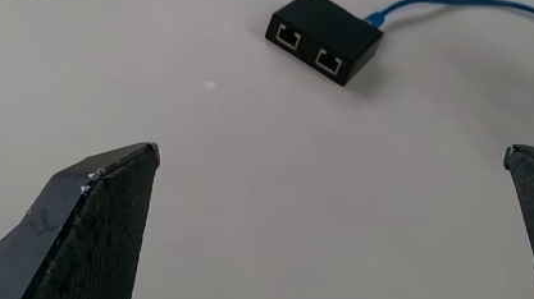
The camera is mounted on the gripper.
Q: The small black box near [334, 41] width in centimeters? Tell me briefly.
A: Best guess: 5.7 cm.
